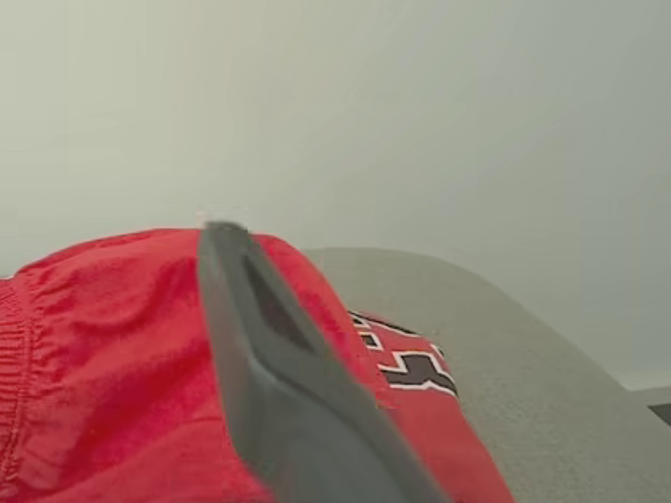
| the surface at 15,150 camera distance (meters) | 0.589 |
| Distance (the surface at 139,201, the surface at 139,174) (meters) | 0.023 |
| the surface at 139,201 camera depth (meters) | 0.640 |
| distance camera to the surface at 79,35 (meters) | 0.580 |
